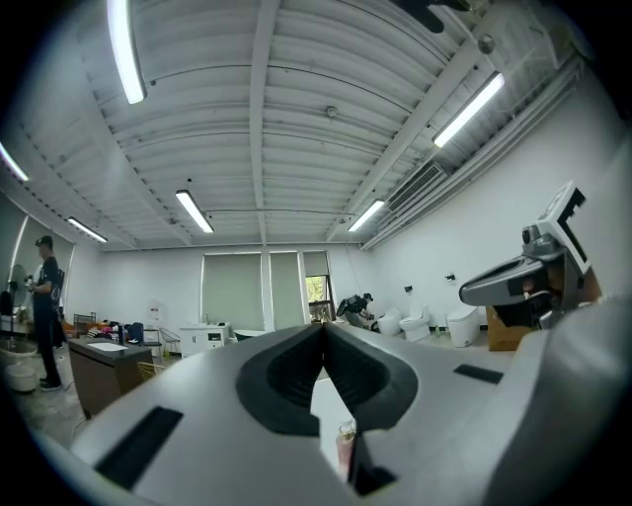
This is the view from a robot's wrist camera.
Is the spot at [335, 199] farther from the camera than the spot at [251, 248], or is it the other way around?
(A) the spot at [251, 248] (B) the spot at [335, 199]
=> (A) the spot at [251, 248]
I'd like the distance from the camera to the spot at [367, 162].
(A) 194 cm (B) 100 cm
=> (A) 194 cm
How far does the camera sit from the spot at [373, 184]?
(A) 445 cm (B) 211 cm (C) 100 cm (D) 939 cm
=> (B) 211 cm
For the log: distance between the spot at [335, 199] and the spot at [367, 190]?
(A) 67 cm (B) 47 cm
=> (A) 67 cm
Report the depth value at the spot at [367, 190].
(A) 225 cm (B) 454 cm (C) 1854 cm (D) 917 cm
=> (A) 225 cm
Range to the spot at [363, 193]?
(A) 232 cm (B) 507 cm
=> (A) 232 cm
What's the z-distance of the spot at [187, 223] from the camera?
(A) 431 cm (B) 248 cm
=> (B) 248 cm
